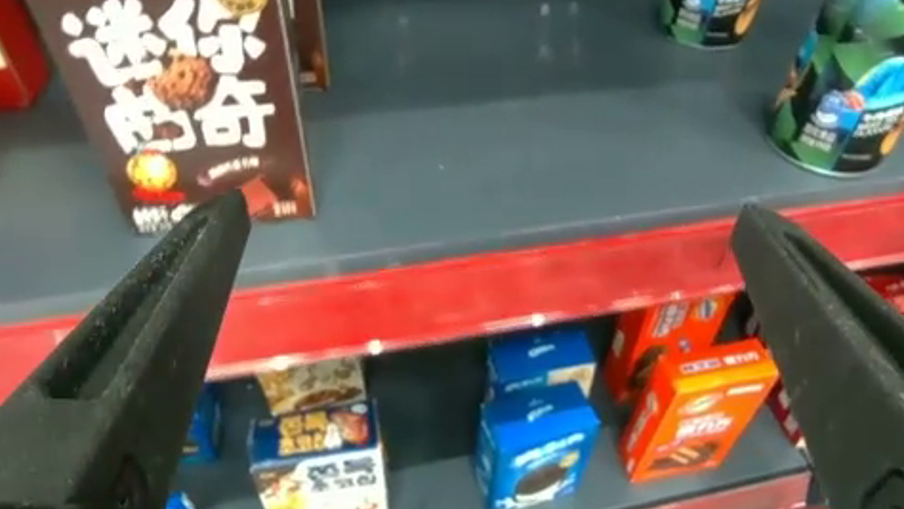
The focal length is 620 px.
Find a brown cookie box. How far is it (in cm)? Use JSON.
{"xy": [174, 65], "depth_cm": 25.6}
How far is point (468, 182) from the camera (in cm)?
34.7
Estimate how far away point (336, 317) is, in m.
0.303
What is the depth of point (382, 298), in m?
0.305
